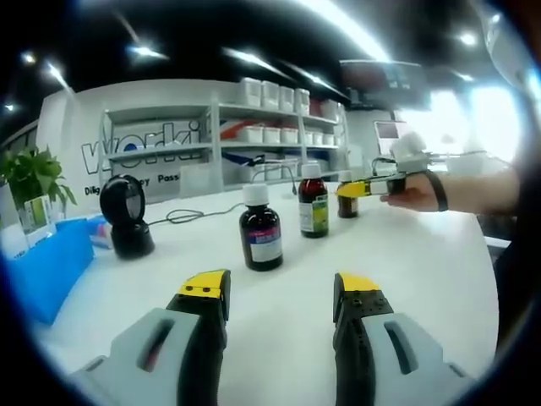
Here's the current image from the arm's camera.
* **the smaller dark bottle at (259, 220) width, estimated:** 4.8 centimeters
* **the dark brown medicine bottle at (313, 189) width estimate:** 4.6 centimeters
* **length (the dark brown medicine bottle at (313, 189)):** 12.5 centimeters
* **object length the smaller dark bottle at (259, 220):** 10.6 centimeters
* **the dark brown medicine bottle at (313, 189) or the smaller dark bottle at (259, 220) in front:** the smaller dark bottle
